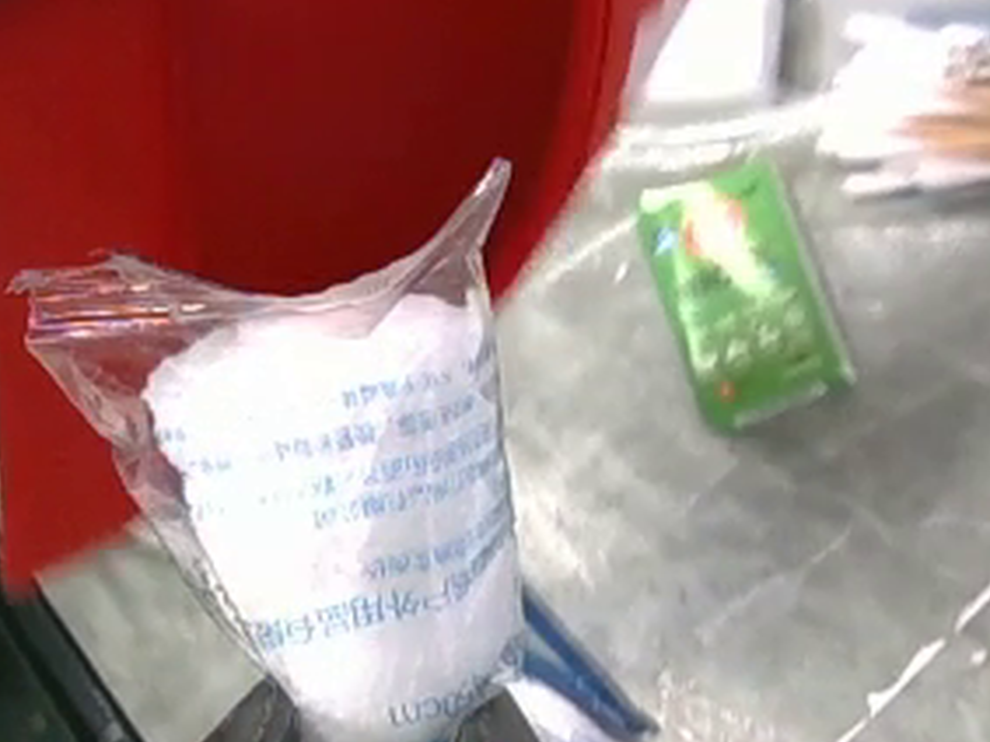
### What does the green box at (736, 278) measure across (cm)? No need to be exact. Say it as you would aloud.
Four centimetres

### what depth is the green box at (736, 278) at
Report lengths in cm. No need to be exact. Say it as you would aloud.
Thirty-three centimetres

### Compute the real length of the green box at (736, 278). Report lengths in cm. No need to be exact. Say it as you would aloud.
Six centimetres

